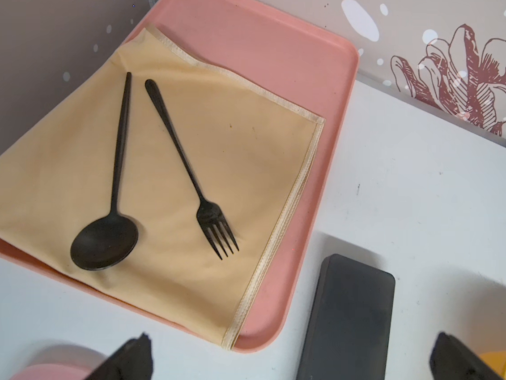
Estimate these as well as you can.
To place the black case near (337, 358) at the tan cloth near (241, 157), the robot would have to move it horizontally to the left in the image.
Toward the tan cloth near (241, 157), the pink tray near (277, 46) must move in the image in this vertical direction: down.
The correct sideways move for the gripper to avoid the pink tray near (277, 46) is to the right.
